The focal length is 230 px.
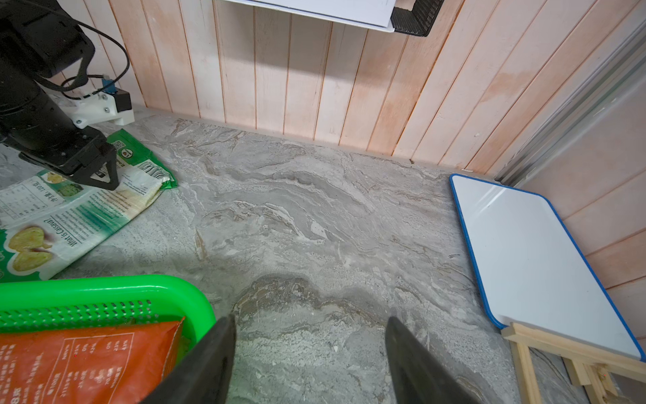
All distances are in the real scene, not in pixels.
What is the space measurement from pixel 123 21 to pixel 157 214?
38.0cm

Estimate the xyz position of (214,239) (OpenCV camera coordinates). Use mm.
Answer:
(-169, 54, 344)

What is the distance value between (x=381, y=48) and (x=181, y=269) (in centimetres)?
49.2

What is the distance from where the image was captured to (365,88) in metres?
0.484

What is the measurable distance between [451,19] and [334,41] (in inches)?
8.10

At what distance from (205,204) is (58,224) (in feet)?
0.637

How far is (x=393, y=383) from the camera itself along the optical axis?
0.088 m

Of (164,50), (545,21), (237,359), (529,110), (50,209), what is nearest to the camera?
(237,359)

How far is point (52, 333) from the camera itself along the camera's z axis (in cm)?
18.5

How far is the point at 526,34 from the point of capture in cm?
41.6

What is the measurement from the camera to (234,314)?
28.8 centimetres

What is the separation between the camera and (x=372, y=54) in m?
0.442

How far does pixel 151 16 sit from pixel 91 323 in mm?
501

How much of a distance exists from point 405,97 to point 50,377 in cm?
61.5

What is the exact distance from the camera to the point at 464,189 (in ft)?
1.651

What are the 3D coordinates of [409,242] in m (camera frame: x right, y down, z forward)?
(0.150, 0.067, 0.410)

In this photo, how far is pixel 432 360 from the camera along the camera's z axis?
7.0 centimetres

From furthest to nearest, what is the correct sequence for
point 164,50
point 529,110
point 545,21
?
1. point 529,110
2. point 164,50
3. point 545,21

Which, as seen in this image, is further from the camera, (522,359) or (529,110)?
(529,110)

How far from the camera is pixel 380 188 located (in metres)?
0.481

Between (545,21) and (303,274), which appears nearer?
(303,274)

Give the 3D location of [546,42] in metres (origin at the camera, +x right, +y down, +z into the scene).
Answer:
(0.395, -0.264, 0.423)

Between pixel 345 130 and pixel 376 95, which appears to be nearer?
pixel 376 95
